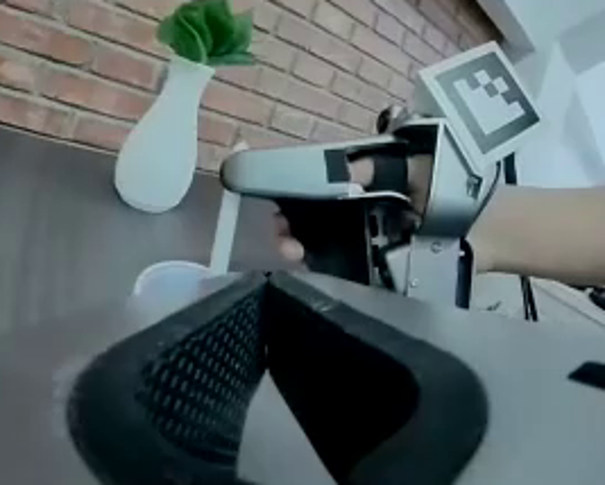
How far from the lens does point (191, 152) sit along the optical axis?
43.4 cm

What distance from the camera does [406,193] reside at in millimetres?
198

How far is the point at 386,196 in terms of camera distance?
0.196 metres

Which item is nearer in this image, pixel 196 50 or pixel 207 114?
pixel 196 50

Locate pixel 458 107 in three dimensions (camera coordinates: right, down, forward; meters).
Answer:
(0.088, -0.068, 0.171)

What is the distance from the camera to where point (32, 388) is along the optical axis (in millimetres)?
188

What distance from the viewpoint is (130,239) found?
366mm

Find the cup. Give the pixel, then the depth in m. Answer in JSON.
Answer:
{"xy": [166, 277], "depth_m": 0.222}

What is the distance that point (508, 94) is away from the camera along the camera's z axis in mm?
174

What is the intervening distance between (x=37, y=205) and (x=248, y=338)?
0.351 metres

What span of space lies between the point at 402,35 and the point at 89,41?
72.8 cm

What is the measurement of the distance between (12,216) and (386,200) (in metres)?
0.349

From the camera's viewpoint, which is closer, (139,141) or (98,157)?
(139,141)

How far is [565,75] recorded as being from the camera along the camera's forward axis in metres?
1.059

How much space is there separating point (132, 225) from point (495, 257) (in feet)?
1.212

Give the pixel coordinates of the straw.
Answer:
(223,230)

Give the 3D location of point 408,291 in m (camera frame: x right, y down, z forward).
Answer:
(0.059, 0.029, 0.200)

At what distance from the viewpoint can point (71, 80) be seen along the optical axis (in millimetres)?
420

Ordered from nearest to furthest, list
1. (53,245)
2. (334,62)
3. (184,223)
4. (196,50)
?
(53,245)
(196,50)
(184,223)
(334,62)
